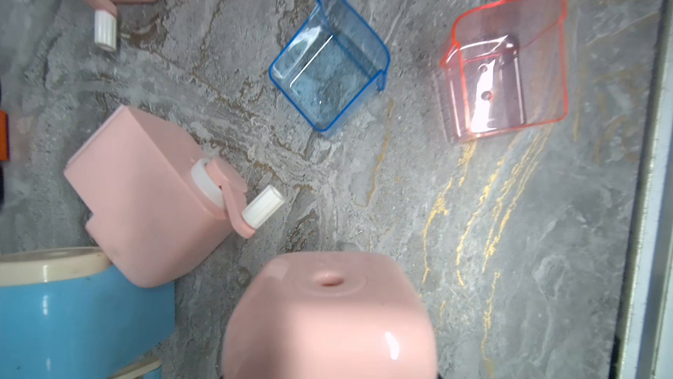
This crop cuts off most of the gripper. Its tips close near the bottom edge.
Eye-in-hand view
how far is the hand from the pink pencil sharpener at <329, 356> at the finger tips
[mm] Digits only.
40
